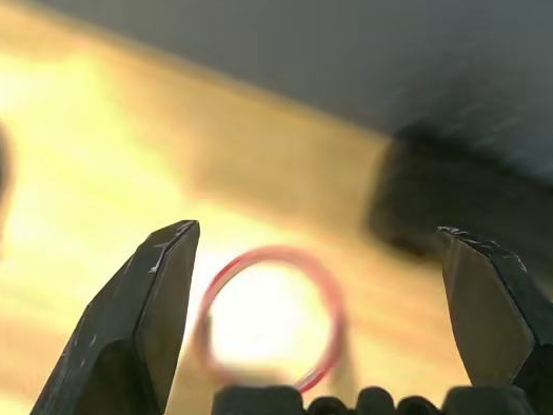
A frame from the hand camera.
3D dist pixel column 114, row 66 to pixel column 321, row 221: 184 mm
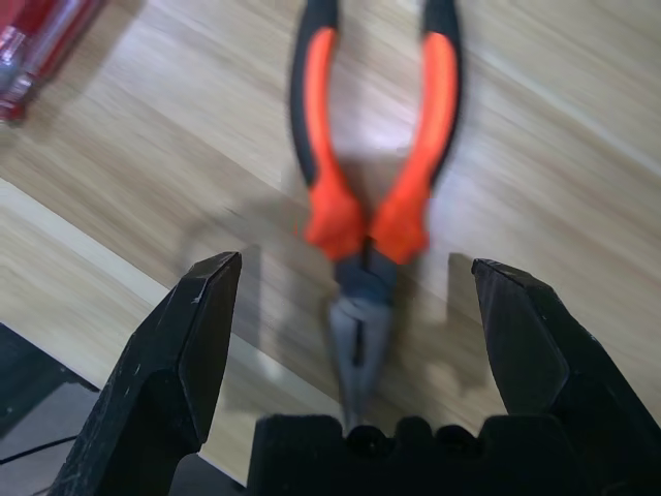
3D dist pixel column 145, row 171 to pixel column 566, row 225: 158 mm
